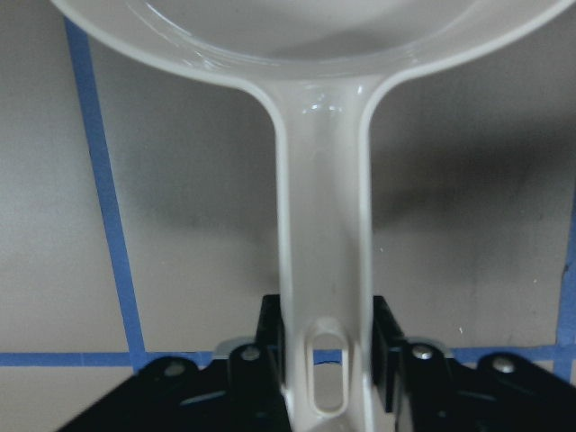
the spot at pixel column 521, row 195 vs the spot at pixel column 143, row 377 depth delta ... 4.1 inches
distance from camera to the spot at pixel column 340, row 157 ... 6.1 inches
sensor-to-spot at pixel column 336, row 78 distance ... 6.0 inches
